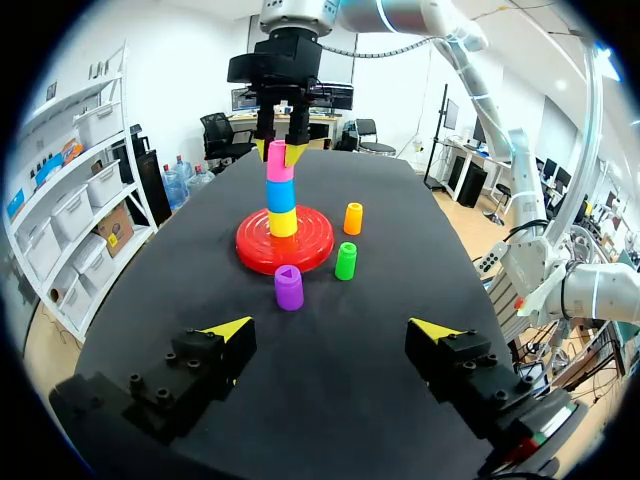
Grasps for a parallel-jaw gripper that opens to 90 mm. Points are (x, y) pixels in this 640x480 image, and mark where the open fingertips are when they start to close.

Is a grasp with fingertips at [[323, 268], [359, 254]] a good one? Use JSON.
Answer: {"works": true}

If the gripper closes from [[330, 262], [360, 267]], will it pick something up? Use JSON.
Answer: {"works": true}

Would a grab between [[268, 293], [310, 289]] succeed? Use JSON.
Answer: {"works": true}

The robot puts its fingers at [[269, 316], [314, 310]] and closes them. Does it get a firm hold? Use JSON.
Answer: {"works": false, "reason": "misses"}

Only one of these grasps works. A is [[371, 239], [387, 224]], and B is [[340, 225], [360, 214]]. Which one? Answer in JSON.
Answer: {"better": "B", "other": "misses"}

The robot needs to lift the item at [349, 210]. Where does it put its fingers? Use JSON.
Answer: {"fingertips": [[339, 218], [366, 223]]}

